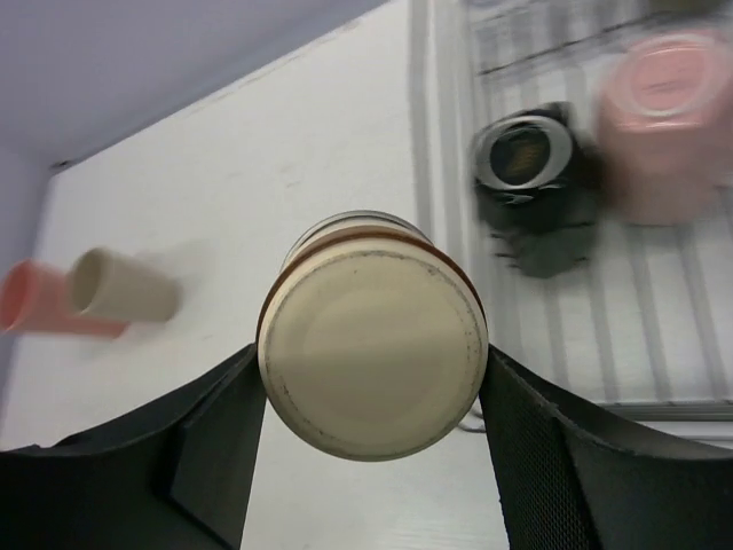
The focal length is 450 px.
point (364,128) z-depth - 49.0 centimeters
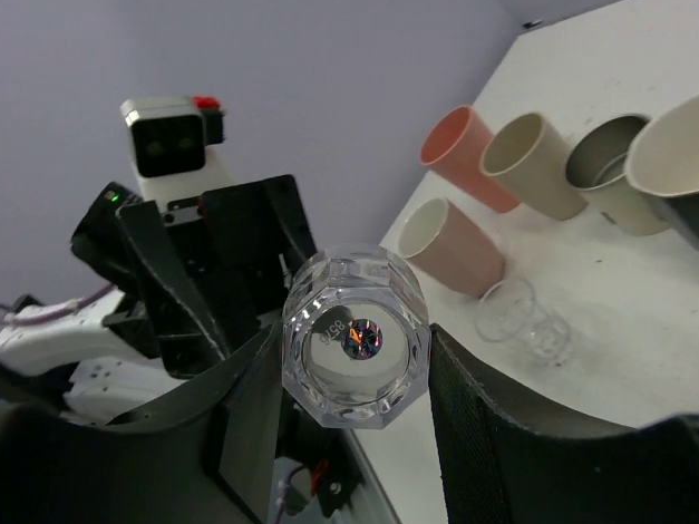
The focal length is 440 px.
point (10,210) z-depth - 68.2 centimeters
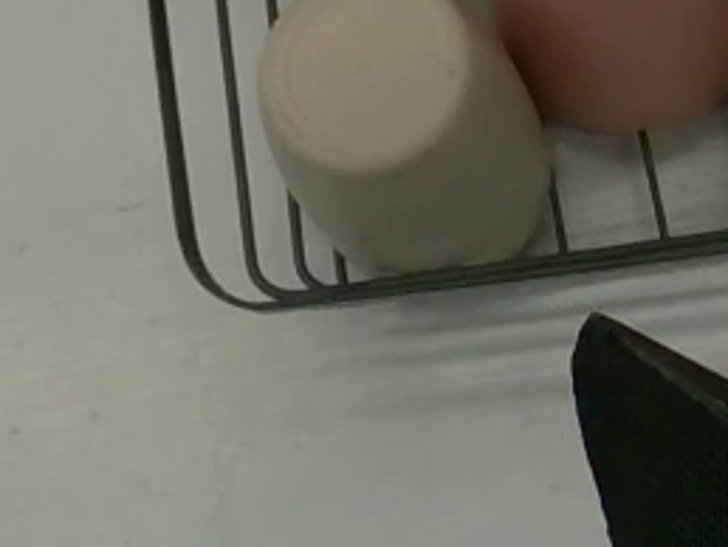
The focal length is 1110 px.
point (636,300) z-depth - 36.7 centimeters
